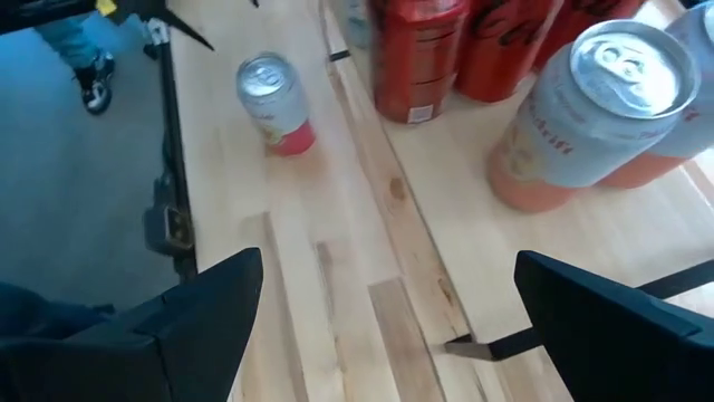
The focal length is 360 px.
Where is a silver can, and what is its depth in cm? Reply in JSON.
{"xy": [616, 87], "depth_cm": 16.2}
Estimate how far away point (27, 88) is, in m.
1.636
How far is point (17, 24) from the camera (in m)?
0.565
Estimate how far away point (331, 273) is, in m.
0.406
